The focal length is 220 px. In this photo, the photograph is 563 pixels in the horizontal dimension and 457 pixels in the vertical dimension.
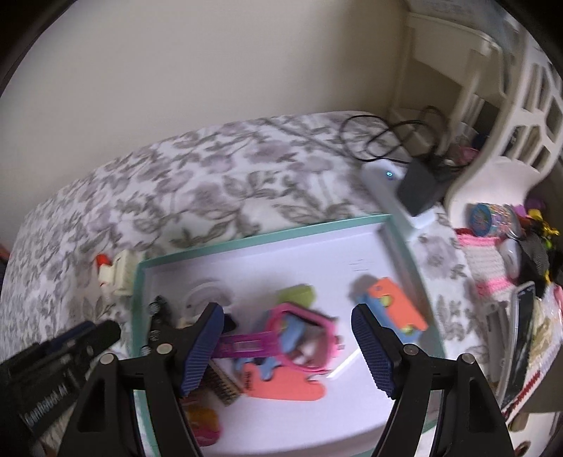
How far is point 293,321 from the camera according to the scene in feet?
0.590

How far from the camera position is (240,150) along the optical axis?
325mm

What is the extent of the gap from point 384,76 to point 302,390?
586mm

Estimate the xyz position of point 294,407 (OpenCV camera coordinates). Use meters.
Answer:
(0.009, 0.145, 0.157)

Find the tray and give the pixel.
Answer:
(267, 232)

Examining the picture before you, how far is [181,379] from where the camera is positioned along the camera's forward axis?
0.062m

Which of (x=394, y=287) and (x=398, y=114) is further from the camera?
(x=398, y=114)

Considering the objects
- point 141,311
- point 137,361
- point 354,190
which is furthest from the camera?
point 354,190

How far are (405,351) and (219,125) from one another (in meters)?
0.461

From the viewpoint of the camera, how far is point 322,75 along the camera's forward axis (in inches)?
13.55

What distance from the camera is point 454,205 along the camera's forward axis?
250 millimetres

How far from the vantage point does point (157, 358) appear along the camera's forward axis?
2.56 inches

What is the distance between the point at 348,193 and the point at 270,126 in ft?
0.691

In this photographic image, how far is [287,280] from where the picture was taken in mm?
218

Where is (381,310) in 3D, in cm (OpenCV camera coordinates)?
(8.8, 5.7, 17.8)

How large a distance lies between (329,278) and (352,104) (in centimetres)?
42.7

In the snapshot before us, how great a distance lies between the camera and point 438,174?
0.536 ft

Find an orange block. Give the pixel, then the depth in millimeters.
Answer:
(398,306), 178 millimeters

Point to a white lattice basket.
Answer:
(528, 116)

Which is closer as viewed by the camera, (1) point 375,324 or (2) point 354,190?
(1) point 375,324
